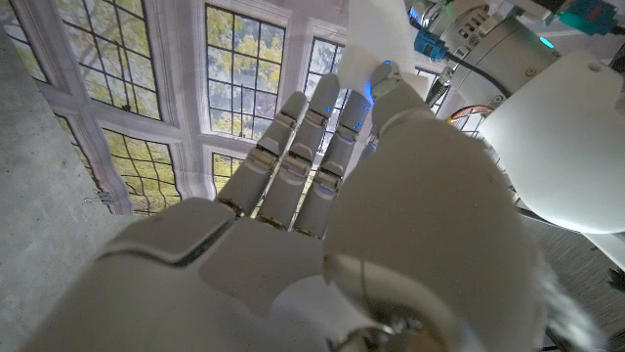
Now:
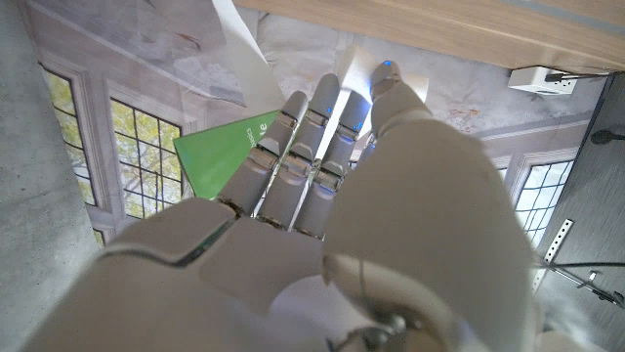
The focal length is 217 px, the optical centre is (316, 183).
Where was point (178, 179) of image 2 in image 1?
[146, 55]
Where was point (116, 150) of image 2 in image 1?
[53, 1]
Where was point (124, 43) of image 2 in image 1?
out of view
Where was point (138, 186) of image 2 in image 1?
[96, 60]
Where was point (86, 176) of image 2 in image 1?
[23, 39]
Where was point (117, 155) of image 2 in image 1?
[57, 11]
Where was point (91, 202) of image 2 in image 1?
[41, 78]
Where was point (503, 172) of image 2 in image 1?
hidden
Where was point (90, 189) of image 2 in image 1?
[34, 59]
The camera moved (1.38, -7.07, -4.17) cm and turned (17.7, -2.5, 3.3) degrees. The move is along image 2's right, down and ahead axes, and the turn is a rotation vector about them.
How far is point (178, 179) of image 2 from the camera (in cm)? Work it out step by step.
In image 1: (146, 55)
Lens distortion: small, but non-square pixels can throw off triangulation
Depth by eye: about 59.4 cm
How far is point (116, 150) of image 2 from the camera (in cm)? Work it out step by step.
In image 1: (53, 1)
Lens distortion: small, but non-square pixels can throw off triangulation
Depth by eye: about 56.3 cm
